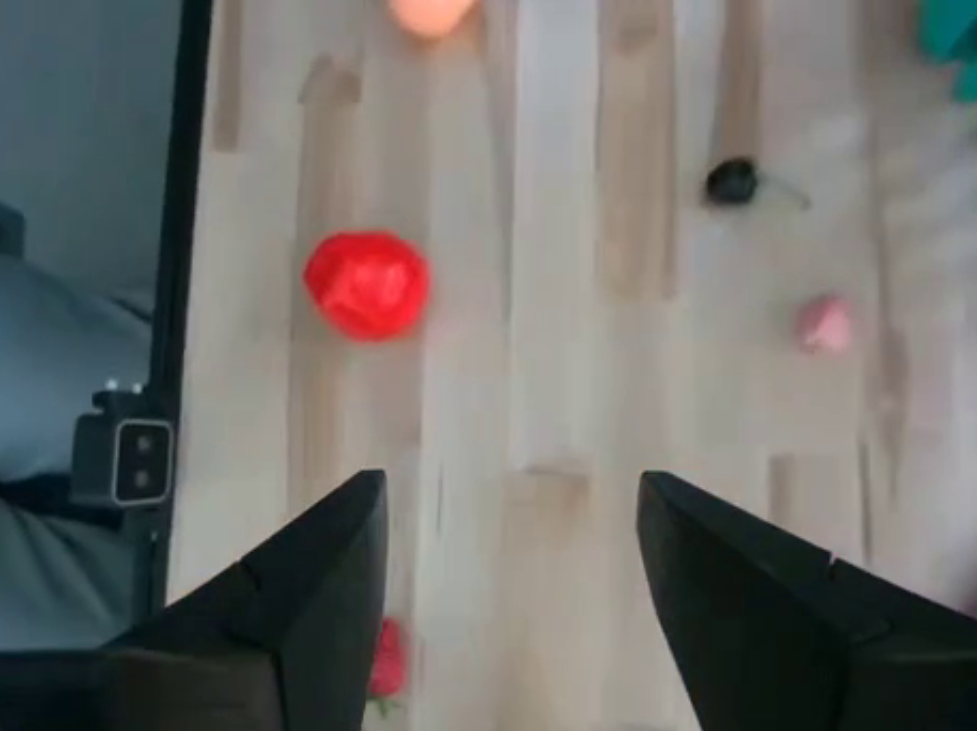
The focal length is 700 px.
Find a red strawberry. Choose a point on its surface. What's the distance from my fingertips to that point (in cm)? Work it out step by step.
Where the fingertips would meet: pixel (536, 500), depth ≈ 10.9 cm
Red strawberry: pixel (394, 674), depth ≈ 35.7 cm
Ahead = object depth - fingertip depth = 35.7 - 10.9 = 24.8 cm
Right of the fingertips ≈ -4.9 cm
Down from the fingertips ≈ 13.2 cm
Straight-line distance = √(ahead² + right² + down²) = √(24.8² + (-4.9)² + 13.2²) = 28.5 cm
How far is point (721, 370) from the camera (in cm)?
35.4
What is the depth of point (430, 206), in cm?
38.7
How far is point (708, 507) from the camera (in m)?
0.091
